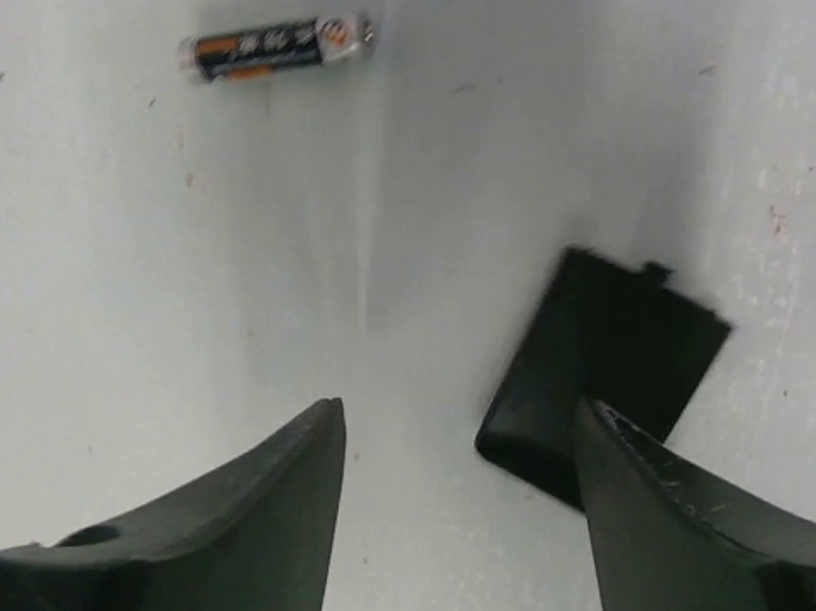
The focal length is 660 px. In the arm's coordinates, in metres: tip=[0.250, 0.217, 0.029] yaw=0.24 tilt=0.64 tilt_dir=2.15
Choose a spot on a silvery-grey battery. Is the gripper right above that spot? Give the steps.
Silvery-grey battery: at (324, 39)
Where the gripper would land: (475, 389)
Offset right in the image ≈ -0.028 m
Offset up in the image ≈ 0.079 m
Image right, in the arm's axes = (cos(yaw), sin(yaw)) = (cos(0.24), sin(0.24)) = (0.971, 0.238)
Image up, in the arm's axes = (-sin(yaw), cos(yaw)) = (-0.238, 0.971)
Move = offset right × image right + offset up × image up = -0.028 × (0.971, 0.238) + 0.079 × (-0.238, 0.971) = (-0.046, 0.070) m
Goal = tip + move = (0.250, 0.217) + (-0.046, 0.070) = (0.204, 0.287) m
Length of the move = √((-0.046)² + 0.070²) = 0.084 m
Lined up (within 0.02 m)? 0.084 ≥ 0.02, so no
